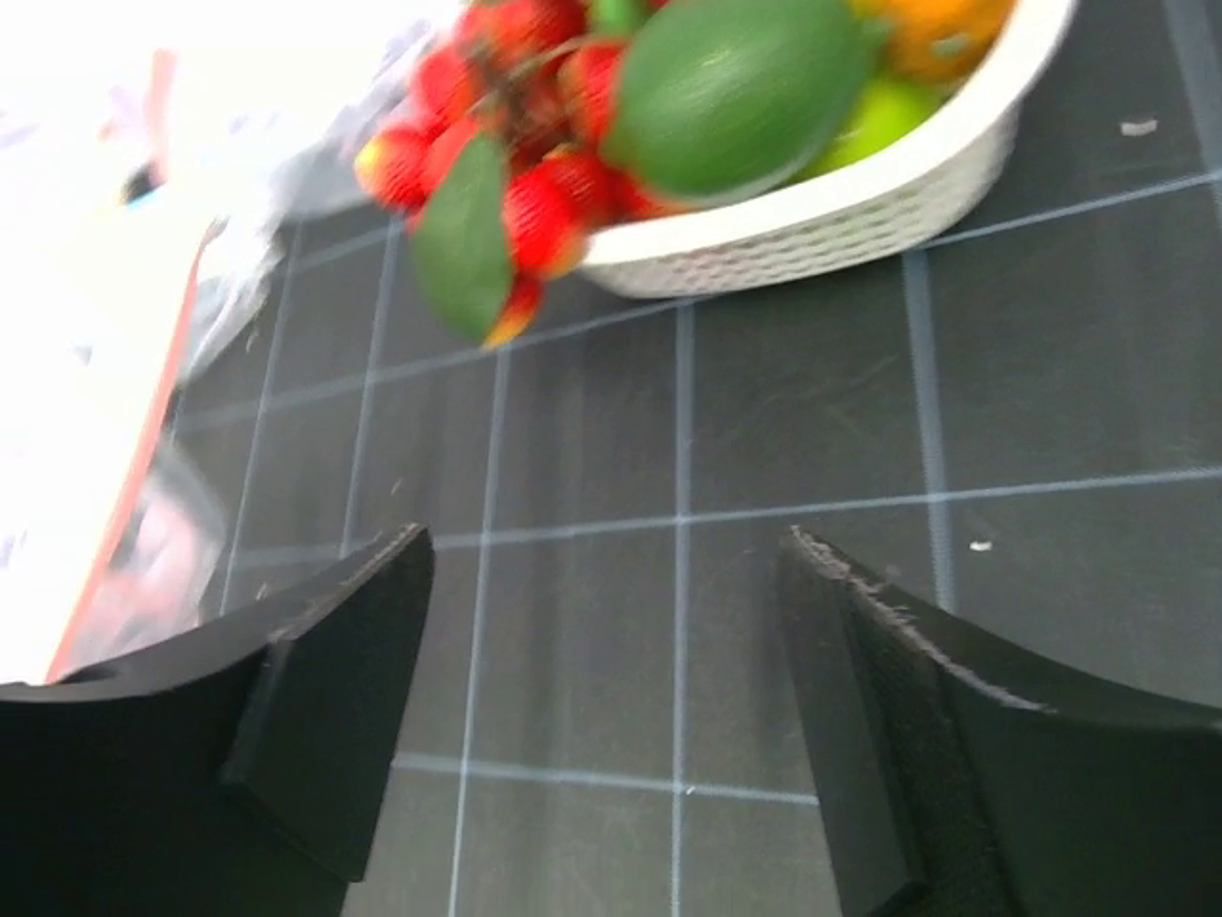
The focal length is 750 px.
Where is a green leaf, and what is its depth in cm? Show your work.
Position in the image: (461, 247)
Edge pixels: (456, 159), (466, 334)
Apparent size = √((466 − 456)² + (334 − 159)²) = 175 px
Real size ≈ 6.3 cm
Distance from the camera = focal length × real size / apparent size = 750 × 6.3 / 175 = 27.0 cm
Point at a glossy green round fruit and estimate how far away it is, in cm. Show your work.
Position in the image: (736, 90)
Edge pixels: (615, 103), (852, 103)
Apparent size = 852 − 615 = 237 px
Real size ≈ 7.3 cm
Distance from the camera = focal length × real size / apparent size = 750 × 7.3 / 237 = 23.1 cm
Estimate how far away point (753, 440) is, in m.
0.321
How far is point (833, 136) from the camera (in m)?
0.234
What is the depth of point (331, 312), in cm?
50.2
